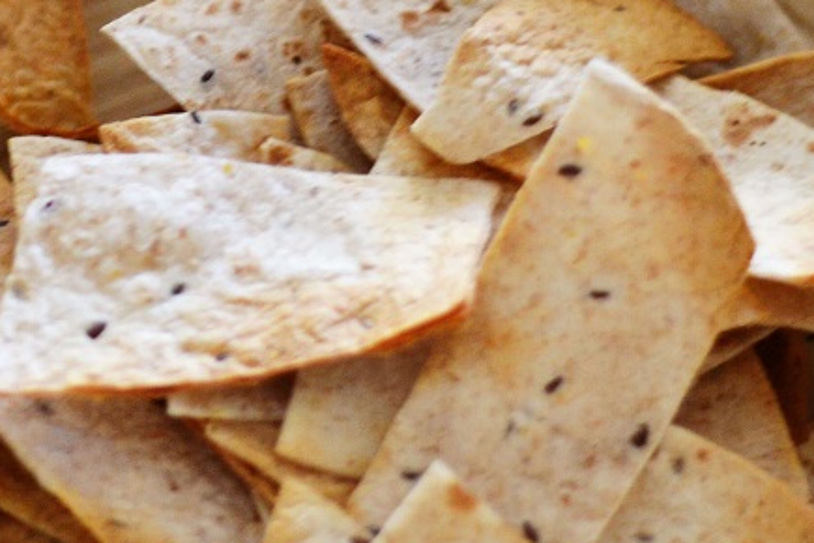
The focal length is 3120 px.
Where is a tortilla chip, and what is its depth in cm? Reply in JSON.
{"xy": [223, 270], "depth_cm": 47.3}
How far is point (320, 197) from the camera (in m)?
0.48
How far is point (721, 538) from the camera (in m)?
0.46
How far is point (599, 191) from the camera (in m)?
0.46
